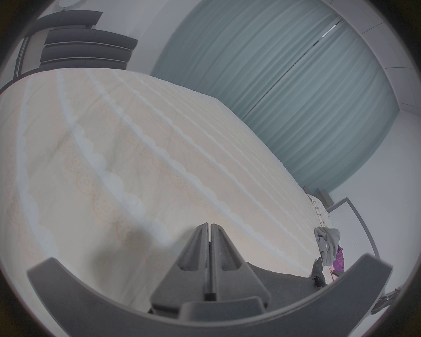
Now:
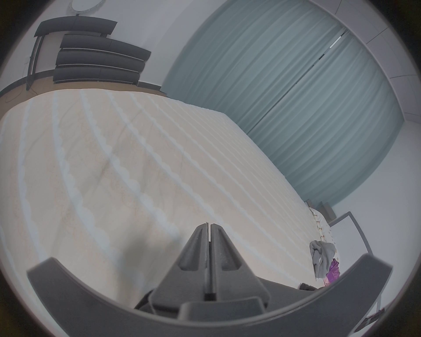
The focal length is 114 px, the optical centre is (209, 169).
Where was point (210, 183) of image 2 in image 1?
[208, 161]
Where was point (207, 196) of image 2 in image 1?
[205, 177]
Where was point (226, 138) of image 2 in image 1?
[221, 119]
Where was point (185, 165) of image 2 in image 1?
[174, 139]
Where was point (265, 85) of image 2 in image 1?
[259, 69]
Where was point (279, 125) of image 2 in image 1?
[274, 110]
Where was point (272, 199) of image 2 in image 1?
[276, 184]
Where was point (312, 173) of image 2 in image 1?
[309, 159]
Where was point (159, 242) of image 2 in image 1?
[134, 249]
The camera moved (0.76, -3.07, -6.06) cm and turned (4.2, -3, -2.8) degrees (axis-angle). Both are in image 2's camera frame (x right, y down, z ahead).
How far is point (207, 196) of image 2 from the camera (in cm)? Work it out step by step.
In image 1: (205, 177)
Lens distortion: small
Corrected for the turn = (205, 177) rotated by (-4.2, 3, 2.8) degrees = (210, 185)
Shift in y = 185 - 196 = -11 px
Pixels from centre = 185 - 169 = 16 px
Depth = (focal length * move down - pixels from centre * move ahead) / shift = (114 * (-3.07) - 16 * (-6.06)) / (-11) = (-349.98 - (-96.96)) / (-11) = -253.02 / (-11) = 23.0 cm
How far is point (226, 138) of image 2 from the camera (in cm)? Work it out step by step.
In image 1: (221, 119)
Lens distortion: small
Corrected for the turn = (221, 119) rotated by (-4.2, 3, 2.8) degrees = (229, 129)
Shift in y = 129 - 138 = -9 px, too small to triangulate
Estimated depth: about 57.5 cm
